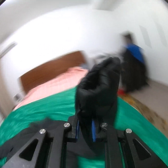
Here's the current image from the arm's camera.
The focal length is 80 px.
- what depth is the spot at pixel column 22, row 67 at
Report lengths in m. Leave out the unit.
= 1.65
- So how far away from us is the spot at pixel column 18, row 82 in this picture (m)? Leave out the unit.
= 1.70
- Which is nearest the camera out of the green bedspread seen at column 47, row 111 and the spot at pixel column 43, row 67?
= green bedspread seen at column 47, row 111
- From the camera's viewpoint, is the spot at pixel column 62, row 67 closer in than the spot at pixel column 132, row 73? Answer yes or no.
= No.
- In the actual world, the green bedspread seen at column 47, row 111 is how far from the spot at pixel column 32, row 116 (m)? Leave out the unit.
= 0.21
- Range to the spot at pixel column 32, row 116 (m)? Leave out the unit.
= 0.64
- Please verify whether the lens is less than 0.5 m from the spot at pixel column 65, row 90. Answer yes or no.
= No.
